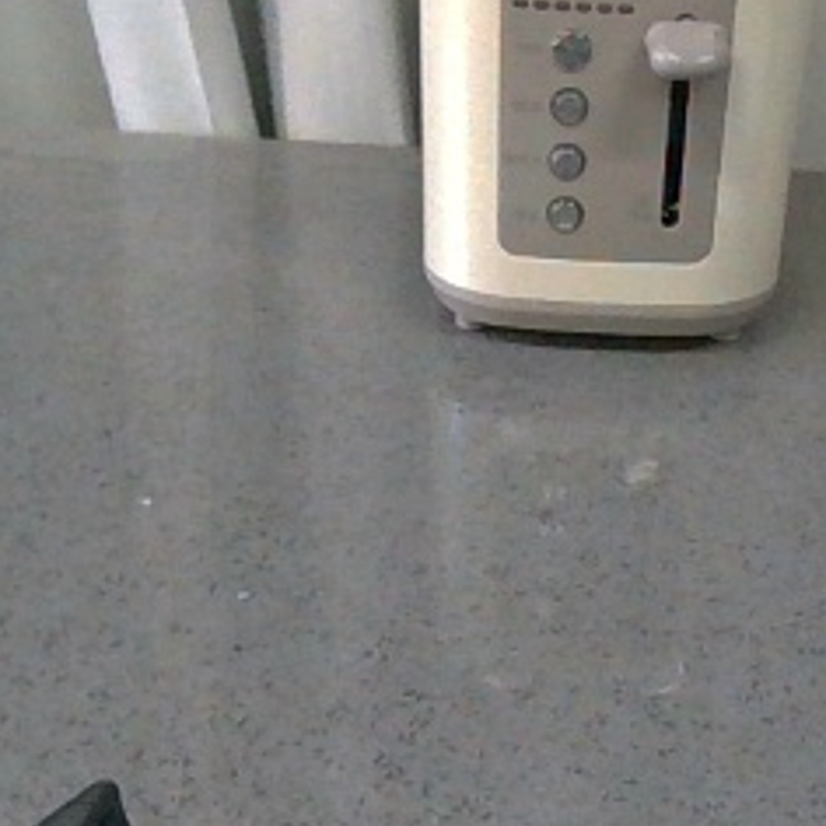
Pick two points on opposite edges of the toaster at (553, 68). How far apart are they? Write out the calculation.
Real span ≈ 14.2 cm
Opposite edges: (421, 63), (799, 79)
Span in pixels = √((799 − 421)² + (79 − 63)²) = 378 px
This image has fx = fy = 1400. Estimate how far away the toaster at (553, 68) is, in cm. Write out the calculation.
Depth = focal length × real span / span in pixels = 1400 × 14.2 / 378 = 52.6 cm
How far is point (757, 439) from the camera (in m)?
0.520
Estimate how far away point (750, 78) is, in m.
0.507
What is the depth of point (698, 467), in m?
0.501
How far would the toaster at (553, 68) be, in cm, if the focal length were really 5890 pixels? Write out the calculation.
Depth = focal length × real span / span in pixels = 5890 × 14.2 / 378 = 221.3 cm
